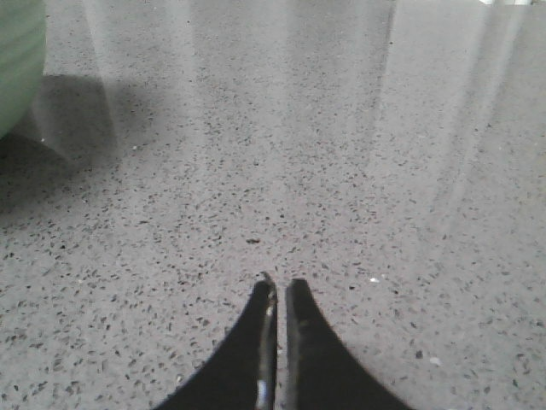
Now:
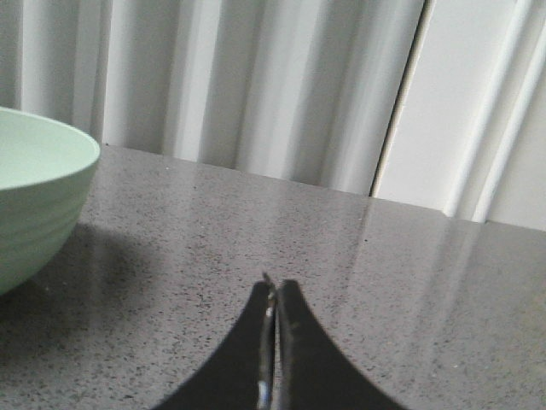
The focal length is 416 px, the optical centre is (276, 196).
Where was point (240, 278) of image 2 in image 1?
[250, 102]
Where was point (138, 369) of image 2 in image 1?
[151, 197]
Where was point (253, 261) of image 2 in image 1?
[263, 84]
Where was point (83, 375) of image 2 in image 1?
[93, 210]
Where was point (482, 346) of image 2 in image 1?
[532, 123]
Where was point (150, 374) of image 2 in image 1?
[164, 200]
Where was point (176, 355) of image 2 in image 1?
[189, 180]
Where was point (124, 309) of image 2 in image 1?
[128, 146]
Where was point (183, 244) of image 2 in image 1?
[183, 79]
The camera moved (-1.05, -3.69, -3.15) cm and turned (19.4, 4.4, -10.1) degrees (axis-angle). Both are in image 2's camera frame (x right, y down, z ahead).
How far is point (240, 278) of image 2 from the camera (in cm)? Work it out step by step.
In image 1: (250, 102)
Lens distortion: small
Corrected for the turn = (250, 102) rotated by (-19.4, -4.4, 10.1) degrees = (223, 238)
Shift in y = 238 − 278 = -40 px
Pixels from centre = 238 − 196 = 42 px
Depth = (focal length × move down − pixels from centre × move ahead) / shift = (416 × (-3.69) − 42 × (-3.15)) / (-40) = (-1535.04 − (-132.3)) / (-40) = -1402.74 / (-40) = 35.1 cm
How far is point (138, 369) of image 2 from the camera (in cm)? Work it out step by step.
In image 1: (151, 197)
Lens distortion: small
Corrected for the turn = (151, 197) rotated by (-19.4, -4.4, 10.1) degrees = (96, 317)
Shift in y = 317 − 369 = -52 px
Pixels from centre = 317 − 196 = 121 px
Depth = (focal length × move down − pixels from centre × move ahead) / shift = (416 × (-3.69) − 121 × (-3.15)) / (-52) = (-1535.04 − (-381.15)) / (-52) = -1153.89 / (-52) = 22.2 cm
